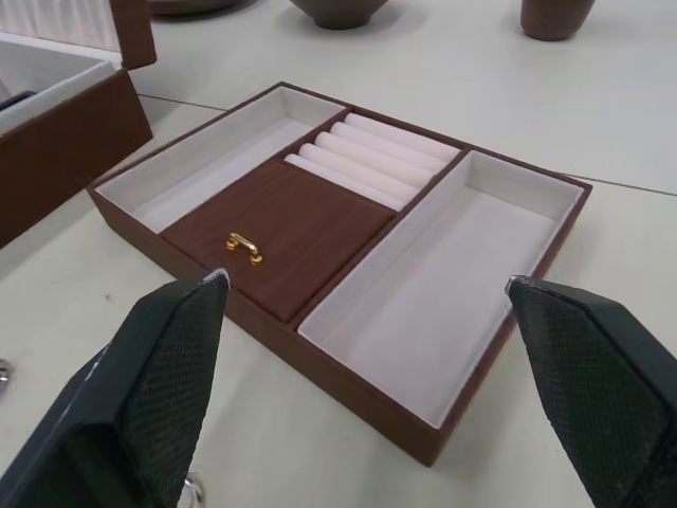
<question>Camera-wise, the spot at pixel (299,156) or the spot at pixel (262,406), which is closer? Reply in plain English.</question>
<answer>Between the spot at pixel (299,156) and the spot at pixel (262,406), the one closer to the camera is the spot at pixel (262,406).</answer>
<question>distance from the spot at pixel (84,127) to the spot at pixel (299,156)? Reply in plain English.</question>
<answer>Going straight from the spot at pixel (84,127) to the spot at pixel (299,156) covers 13.4 centimeters.</answer>
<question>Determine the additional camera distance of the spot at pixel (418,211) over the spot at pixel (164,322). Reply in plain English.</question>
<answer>From the camera, the spot at pixel (418,211) is more distant than the spot at pixel (164,322) by 13.9 centimeters.</answer>
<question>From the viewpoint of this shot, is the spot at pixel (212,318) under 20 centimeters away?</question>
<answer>yes</answer>
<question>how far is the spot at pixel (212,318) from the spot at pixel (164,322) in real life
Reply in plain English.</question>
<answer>A string stretched from the spot at pixel (164,322) to the spot at pixel (212,318) would measure 2.0 centimeters.</answer>
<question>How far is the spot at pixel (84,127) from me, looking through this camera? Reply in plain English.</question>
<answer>The distance from the camera to the spot at pixel (84,127) comes out to 24.8 centimeters.</answer>
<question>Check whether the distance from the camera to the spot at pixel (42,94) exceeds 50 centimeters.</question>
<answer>no</answer>
